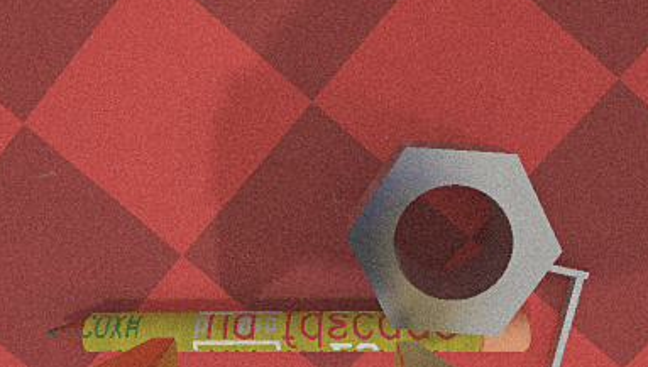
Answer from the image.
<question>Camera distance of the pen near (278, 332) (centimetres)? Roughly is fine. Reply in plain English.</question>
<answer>Looking through the camera, the pen near (278, 332) is about 13 cm away.</answer>
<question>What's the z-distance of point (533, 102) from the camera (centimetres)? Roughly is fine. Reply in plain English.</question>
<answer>In this image, the depth of point (533, 102) is roughly 12 cm.</answer>
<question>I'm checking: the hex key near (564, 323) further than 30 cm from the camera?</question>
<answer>no</answer>
